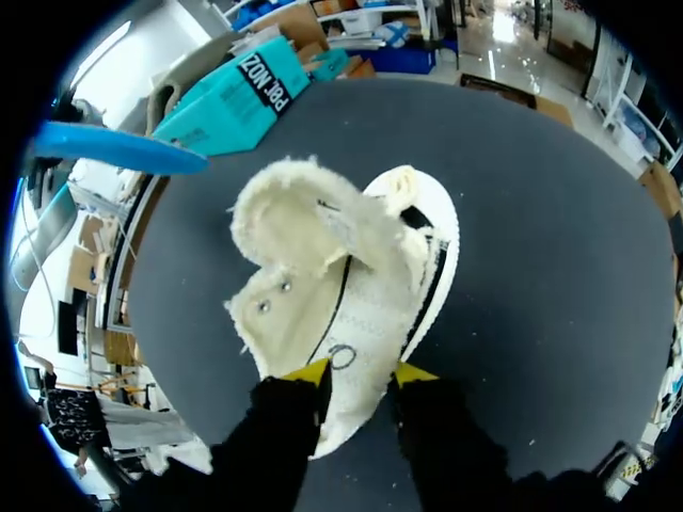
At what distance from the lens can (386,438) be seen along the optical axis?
6.32 inches

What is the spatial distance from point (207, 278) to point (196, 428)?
0.24 meters

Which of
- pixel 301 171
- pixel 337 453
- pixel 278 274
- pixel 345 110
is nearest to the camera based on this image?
pixel 301 171

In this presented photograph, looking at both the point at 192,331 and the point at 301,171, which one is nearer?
the point at 301,171

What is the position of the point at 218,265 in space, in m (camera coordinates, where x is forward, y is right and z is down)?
(0.268, -0.191, -0.010)

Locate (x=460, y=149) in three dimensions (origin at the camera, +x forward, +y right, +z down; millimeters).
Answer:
(214, 123, -145)

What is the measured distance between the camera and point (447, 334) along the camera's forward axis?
0.17 m

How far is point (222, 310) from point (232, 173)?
240mm

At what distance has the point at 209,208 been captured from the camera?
0.31 meters

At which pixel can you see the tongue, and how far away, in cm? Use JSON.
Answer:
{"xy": [299, 228], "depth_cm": 11.0}

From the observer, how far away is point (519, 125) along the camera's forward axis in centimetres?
20.1

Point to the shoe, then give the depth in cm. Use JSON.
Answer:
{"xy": [342, 289], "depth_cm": 19.1}

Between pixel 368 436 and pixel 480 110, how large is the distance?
426 millimetres

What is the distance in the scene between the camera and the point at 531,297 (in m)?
0.16

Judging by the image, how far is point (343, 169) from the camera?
0.814ft

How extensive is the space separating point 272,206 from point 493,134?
287 mm

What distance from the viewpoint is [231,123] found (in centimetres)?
25.7

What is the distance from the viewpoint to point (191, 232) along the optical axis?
1.031ft

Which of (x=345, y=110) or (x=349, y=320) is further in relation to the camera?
(x=345, y=110)
